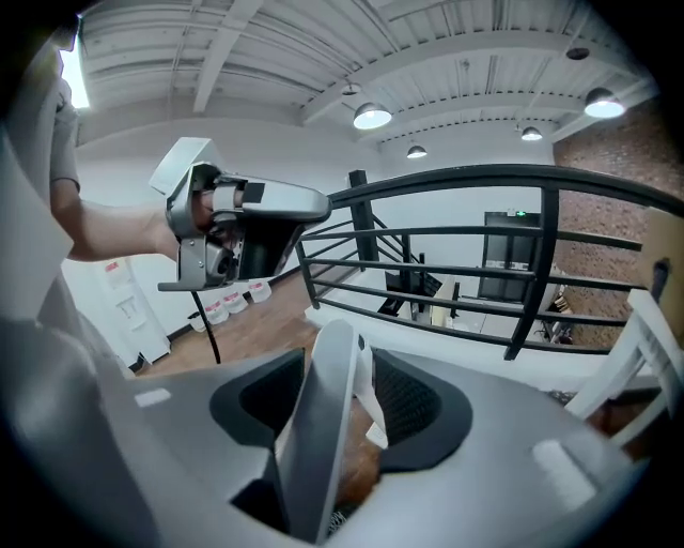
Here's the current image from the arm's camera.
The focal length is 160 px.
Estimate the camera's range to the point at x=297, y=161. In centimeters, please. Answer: The camera is 256 centimeters from the point at x=297, y=161.
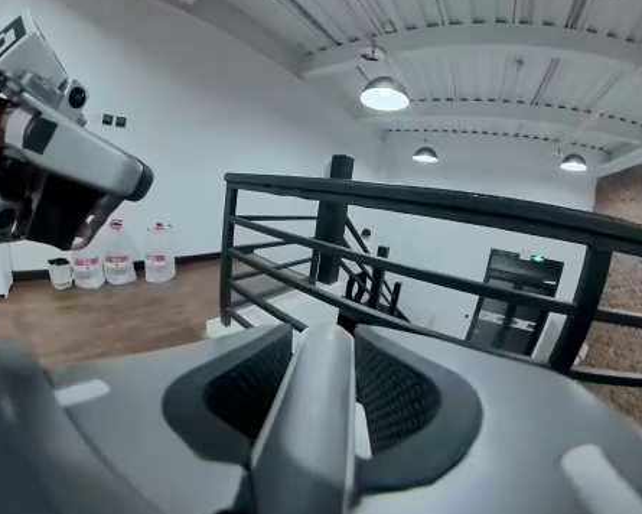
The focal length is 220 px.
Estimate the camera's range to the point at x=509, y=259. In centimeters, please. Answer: The camera is 445 centimeters from the point at x=509, y=259.
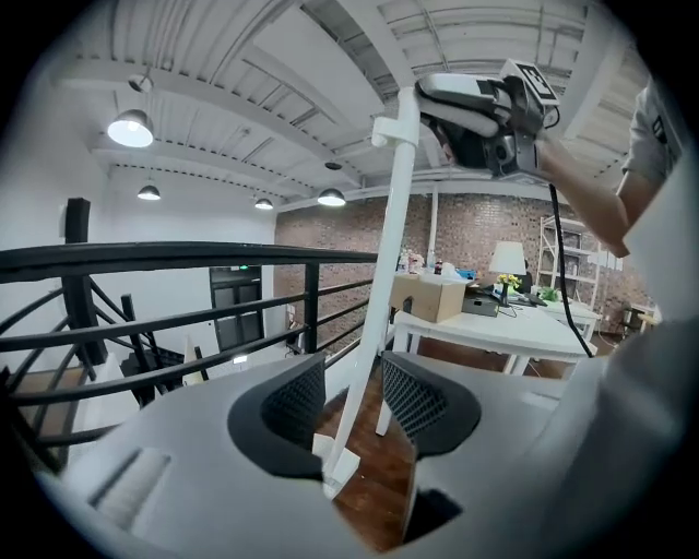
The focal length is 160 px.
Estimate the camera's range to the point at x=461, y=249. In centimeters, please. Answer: The camera is 291 centimeters from the point at x=461, y=249.
